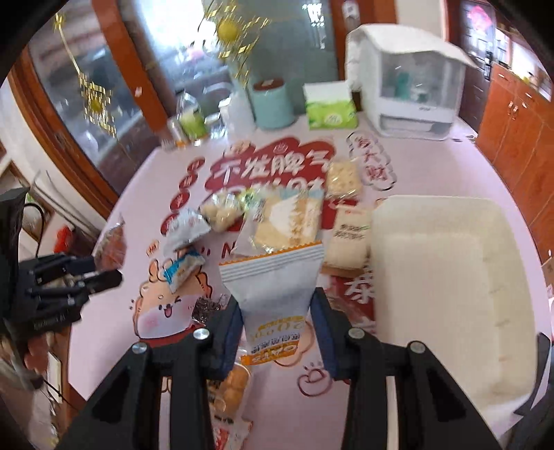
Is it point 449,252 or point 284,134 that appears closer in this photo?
point 449,252

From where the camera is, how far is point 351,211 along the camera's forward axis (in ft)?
1.091

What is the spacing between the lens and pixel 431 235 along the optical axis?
0.282m

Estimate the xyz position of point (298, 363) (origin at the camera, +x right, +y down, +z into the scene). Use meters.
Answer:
(0.027, 0.161, 0.237)

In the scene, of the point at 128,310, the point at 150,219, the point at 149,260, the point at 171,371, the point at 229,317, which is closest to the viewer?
the point at 171,371

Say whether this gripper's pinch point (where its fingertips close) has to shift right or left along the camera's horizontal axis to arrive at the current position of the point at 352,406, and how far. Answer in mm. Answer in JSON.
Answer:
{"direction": "right", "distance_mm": 21}

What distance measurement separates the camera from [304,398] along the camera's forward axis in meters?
0.209

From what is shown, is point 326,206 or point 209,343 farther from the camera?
point 326,206

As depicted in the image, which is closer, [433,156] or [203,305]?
[203,305]

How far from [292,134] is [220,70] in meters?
0.323

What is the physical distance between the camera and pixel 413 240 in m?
0.288

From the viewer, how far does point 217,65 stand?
18.25 inches

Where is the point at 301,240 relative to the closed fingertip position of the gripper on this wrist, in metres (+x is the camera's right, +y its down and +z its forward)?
(0.034, -0.033, 0.181)

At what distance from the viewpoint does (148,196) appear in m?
0.507

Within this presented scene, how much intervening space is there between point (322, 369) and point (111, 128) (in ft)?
3.613

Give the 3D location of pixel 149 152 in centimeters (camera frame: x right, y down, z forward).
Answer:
(-111.3, -74.2, 147.7)

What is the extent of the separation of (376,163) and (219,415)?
519mm

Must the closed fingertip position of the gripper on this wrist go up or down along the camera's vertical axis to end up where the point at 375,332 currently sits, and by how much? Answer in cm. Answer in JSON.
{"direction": "down", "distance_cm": 8.7}

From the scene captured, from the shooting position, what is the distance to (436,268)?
0.841 feet

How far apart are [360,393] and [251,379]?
0.800 feet

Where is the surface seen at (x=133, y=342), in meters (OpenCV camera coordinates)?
(-0.265, 0.191, 0.287)

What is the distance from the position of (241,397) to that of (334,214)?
0.308 m

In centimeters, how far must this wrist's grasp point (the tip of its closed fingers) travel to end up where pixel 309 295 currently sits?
2.4

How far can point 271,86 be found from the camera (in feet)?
1.486

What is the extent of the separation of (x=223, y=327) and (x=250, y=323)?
1.08 inches

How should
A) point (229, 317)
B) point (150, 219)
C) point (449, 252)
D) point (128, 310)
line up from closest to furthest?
point (229, 317)
point (449, 252)
point (128, 310)
point (150, 219)

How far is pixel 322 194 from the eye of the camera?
36.9cm
